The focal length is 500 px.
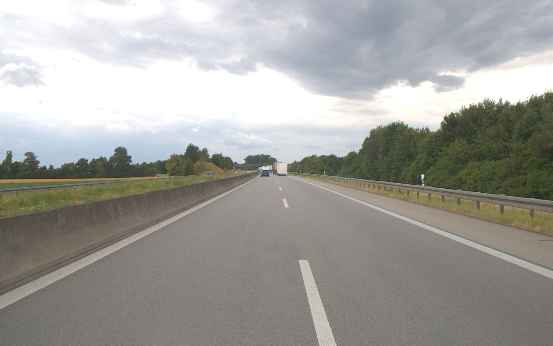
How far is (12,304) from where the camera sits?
5720 millimetres

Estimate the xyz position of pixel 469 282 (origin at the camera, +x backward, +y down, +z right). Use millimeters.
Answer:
(-6866, 1437, 2659)

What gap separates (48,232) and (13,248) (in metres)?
1.10

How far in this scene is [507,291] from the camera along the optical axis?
6369mm

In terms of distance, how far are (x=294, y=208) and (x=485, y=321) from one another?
47.3 feet

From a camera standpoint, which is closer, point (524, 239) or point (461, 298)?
point (461, 298)

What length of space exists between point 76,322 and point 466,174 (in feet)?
232

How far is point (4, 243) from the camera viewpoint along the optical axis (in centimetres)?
682

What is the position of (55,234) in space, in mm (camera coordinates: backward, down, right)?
(-8415, 970, -3685)

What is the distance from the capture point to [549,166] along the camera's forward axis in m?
50.3

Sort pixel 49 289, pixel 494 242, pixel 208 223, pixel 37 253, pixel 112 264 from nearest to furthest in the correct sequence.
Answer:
1. pixel 49 289
2. pixel 37 253
3. pixel 112 264
4. pixel 494 242
5. pixel 208 223

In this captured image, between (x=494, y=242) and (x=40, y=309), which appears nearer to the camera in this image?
(x=40, y=309)

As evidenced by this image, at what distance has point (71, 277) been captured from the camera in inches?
280

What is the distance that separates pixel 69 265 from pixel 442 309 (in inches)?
220

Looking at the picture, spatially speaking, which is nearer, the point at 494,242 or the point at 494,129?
the point at 494,242

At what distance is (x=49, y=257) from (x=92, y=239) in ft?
6.06

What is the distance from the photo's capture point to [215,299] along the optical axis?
5896mm

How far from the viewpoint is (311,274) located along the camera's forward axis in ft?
24.0

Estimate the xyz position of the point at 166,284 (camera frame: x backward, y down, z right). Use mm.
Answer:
(-6698, 1414, -1460)

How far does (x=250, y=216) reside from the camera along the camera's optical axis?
16.5 metres

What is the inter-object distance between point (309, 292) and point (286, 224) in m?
7.92

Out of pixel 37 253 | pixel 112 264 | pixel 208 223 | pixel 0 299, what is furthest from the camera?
pixel 208 223

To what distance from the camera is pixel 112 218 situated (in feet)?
36.9
